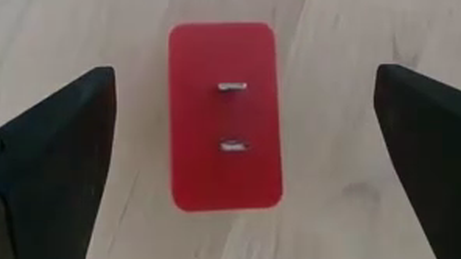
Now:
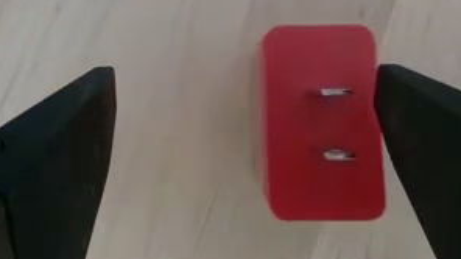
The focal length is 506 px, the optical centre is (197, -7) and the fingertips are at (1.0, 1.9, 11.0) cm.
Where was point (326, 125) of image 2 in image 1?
[227, 118]
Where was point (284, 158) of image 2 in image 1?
[186, 150]
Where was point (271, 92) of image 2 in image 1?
[174, 87]
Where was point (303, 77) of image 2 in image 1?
[205, 73]
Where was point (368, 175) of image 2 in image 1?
[264, 165]
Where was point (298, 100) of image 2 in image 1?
[201, 95]
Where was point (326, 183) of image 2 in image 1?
[224, 173]
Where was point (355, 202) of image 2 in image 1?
[251, 191]
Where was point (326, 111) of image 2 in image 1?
[227, 105]
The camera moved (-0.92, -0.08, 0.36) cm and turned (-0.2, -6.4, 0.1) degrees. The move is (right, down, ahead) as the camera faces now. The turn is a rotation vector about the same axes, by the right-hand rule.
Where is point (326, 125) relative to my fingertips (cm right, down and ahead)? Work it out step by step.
In image 1: (227, 118)
Lens distortion: small
Without the rotation = (227, 118) rotated by (0.2, 6.4, -0.1) degrees = (285, 118)
Parallax in x = 285 - 326 = -41 px
Pixels from centre = 285 - 197 = 88 px
Depth = (focal length · move right - pixels from centre · move ahead) / parallax = (506 · (-0.92) - 88 · 0.36) / (-41) = (-465.52 - 31.68) / (-41) = -497.2 / (-41) = 12.1 cm
Right of the camera = (x - centre x) · depth / focal length = (326 - 197) · 12.1 / 506 = 3.1 cm
Down from the camera = (y - centre y) · depth / focal length = (125 - (-7)) · 12.1 / 506 = 3.2 cm
From the fingertips = (right, down, depth) - fingertips = (3.1, 3.2, 12.1) - (1.0, 1.9, 11.0) = (2.1, 1.3, 1.1) cm
If I closed now, would that point be between the fingertips? maybe
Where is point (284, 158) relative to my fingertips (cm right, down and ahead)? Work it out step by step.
In image 1: (186, 150)
Lens distortion: small
Without the rotation = (186, 150) rotated by (0.2, 6.4, -0.1) degrees = (243, 149)
Parallax in x = 243 - 284 = -41 px
Pixels from centre = 243 - 197 = 46 px
Depth = (focal length · move right - pixels from centre · move ahead) / parallax = (506 · (-0.92) - 46 · 0.36) / (-41) = (-465.52 - 16.56) / (-41) = -482.08 / (-41) = 11.8 cm
Right of the camera = (x - centre x) · depth / focal length = (284 - 197) · 11.8 / 506 = 2.0 cm
Down from the camera = (y - centre y) · depth / focal length = (158 - (-7)) · 11.8 / 506 = 3.8 cm
From the fingertips = (right, down, depth) - fingertips = (2.0, 3.8, 11.8) - (1.0, 1.9, 11.0) = (1.0, 1.9, 0.8) cm
If I closed now, would that point be between the fingertips? no
